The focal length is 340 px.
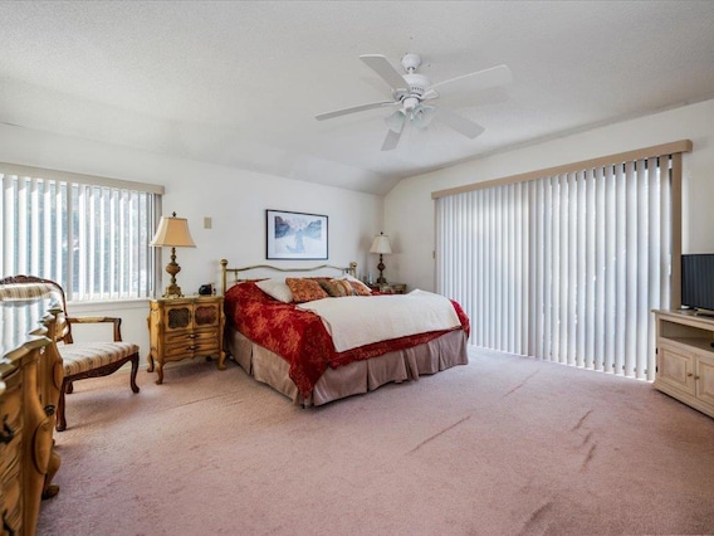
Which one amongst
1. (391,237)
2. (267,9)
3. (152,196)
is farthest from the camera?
(391,237)

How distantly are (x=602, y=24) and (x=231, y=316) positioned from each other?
4.23 meters

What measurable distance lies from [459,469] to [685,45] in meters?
3.17

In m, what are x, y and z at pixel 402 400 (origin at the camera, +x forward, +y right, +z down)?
(2.96, 0.41, 1.16)

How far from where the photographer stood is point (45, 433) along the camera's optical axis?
1.35 meters

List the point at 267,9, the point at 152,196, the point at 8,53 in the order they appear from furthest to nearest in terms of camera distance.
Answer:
the point at 152,196 → the point at 8,53 → the point at 267,9

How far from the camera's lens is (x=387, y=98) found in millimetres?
3025

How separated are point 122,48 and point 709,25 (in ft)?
12.5

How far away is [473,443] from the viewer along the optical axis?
88.0 inches

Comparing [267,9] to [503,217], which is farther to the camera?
[503,217]

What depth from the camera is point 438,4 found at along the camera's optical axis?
6.24 feet

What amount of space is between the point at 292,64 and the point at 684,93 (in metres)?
3.35

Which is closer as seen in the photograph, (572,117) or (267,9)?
(267,9)

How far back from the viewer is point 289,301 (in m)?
4.13

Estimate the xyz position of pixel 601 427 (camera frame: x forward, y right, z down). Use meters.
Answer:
(2.40, 1.79, 1.16)

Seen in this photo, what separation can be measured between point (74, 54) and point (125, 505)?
2887 mm

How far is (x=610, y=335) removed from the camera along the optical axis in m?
3.54

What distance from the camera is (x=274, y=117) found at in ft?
11.5

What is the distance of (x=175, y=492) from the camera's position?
1.82 metres

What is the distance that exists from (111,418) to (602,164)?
16.7 ft

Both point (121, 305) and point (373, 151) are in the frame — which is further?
point (373, 151)

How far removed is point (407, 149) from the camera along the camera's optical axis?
4419mm

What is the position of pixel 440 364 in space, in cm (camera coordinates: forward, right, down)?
(373, 93, 107)
